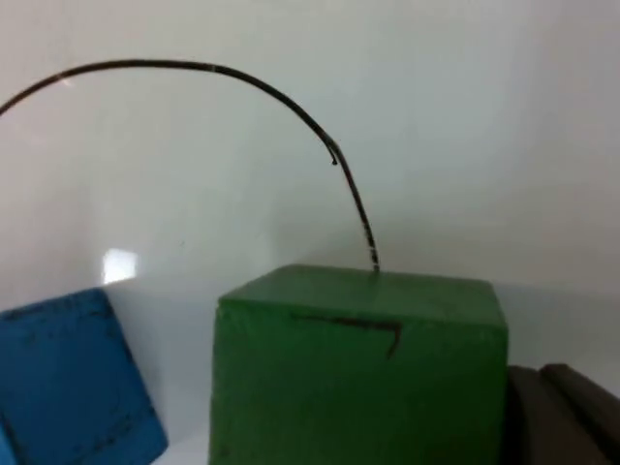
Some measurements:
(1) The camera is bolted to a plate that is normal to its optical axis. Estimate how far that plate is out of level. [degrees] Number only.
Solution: 15
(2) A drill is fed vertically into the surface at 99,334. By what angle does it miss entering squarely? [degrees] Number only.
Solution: 89
